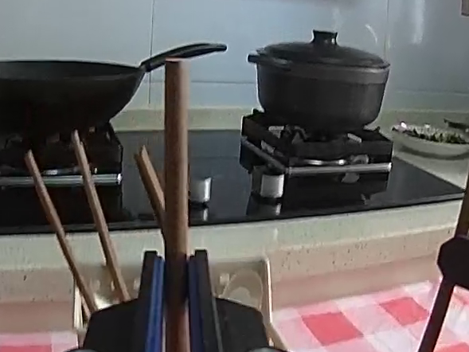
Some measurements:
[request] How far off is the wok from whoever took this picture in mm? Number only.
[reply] 617
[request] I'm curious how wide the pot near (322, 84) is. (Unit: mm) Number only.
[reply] 221
